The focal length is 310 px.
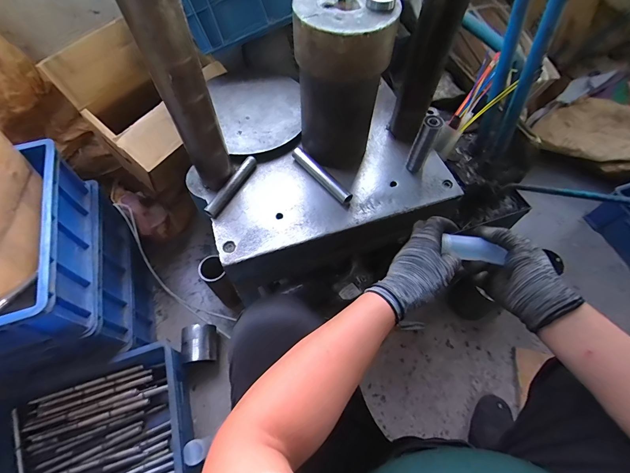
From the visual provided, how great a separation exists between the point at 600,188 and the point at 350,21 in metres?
1.271

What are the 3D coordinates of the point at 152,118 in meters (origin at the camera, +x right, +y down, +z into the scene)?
(-0.347, -0.251, 0.671)

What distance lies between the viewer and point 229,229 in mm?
550

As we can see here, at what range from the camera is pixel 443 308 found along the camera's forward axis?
93.4cm

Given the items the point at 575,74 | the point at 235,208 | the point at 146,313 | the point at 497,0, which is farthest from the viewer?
the point at 575,74

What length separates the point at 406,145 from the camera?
0.656 metres

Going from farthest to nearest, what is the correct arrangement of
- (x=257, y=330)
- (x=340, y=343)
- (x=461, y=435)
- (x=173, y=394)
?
(x=461, y=435) > (x=173, y=394) > (x=257, y=330) > (x=340, y=343)

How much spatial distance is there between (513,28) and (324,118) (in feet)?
1.199

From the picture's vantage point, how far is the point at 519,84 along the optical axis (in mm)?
576

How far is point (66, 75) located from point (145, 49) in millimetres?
396

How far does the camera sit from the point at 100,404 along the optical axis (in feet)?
2.456

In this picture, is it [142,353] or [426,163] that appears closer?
[426,163]

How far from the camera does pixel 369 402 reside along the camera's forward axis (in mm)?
818

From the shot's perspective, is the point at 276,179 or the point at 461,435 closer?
the point at 276,179

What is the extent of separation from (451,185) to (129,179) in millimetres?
906

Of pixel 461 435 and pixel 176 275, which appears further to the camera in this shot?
pixel 176 275

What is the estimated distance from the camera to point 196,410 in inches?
31.86

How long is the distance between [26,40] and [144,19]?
0.769 meters

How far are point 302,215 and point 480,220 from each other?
1.597ft

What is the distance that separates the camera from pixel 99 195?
80.0 centimetres

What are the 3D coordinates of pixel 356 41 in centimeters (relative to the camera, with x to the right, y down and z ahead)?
(5.4, -25.1, 40.5)

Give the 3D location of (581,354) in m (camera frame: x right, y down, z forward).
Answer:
(0.321, 0.142, 0.378)

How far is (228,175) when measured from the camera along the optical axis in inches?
22.86
